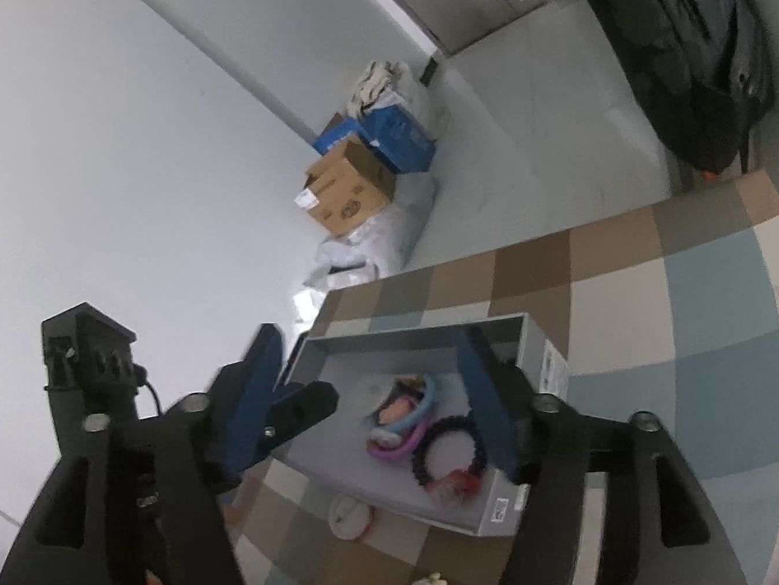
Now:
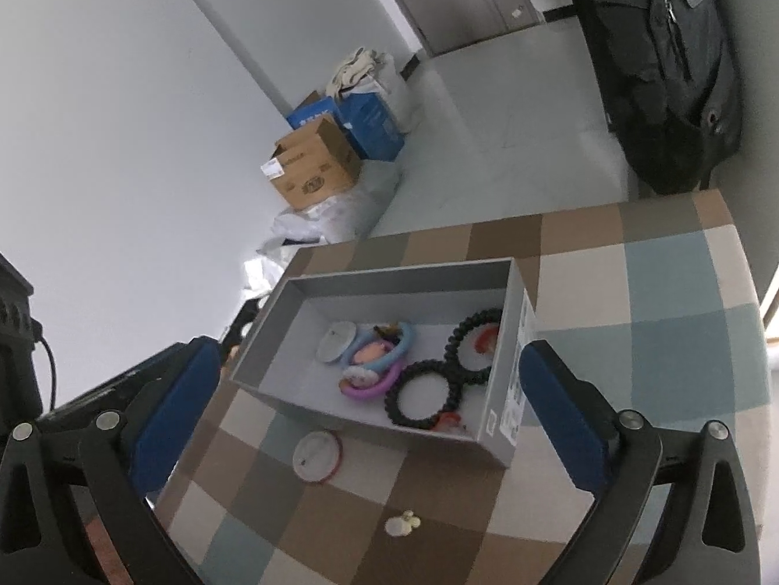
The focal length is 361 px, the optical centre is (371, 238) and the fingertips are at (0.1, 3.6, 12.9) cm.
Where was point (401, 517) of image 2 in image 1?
[426, 580]
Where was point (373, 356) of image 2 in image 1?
[398, 415]
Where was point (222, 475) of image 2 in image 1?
[268, 528]
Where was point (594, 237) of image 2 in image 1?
[629, 253]
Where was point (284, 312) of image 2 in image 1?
[307, 372]
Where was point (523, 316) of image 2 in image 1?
[546, 371]
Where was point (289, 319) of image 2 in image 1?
[313, 379]
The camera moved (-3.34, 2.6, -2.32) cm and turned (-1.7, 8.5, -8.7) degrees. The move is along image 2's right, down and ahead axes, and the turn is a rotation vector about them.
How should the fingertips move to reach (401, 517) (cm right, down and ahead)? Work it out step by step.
Match in image 1: (426, 580)
Lens distortion: too large to triangulate
Depth by eye ~ 15.4 cm
Right of the camera ~ 1.7 cm
Down from the camera ~ 15.3 cm
From the fingertips = (right, down, depth) - fingertips = (1.7, 15.3, 15.4) - (0.1, 3.6, 12.9) = (1.6, 11.7, 2.5) cm
Would the fingertips close on that exact spot? no
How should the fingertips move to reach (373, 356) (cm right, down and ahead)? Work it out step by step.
Match in image 1: (398, 415)
Lens distortion: significant, but it mostly cancels in the depth
Without the rotation = (398, 415) rotated by (1.7, -8.5, 8.7) degrees = (318, 401)
Shift in x = 318 - 373 = -55 px
Pixels from centre = 318 - 371 = -53 px
Depth = (focal length * move right - pixels from centre * move ahead) / shift = (361 * (-3.34) - (-53) * (-2.32)) / (-55) = (-1205.74 - 122.96) / (-55) = -1328.7 / (-55) = 24.2 cm
Right of the camera ~ 0.1 cm
Down from the camera ~ 8.2 cm
From the fingertips = (right, down, depth) - fingertips = (0.1, 8.2, 24.2) - (0.1, 3.6, 12.9) = (0.0, 4.6, 11.3) cm
Would the fingertips close on that exact spot? no
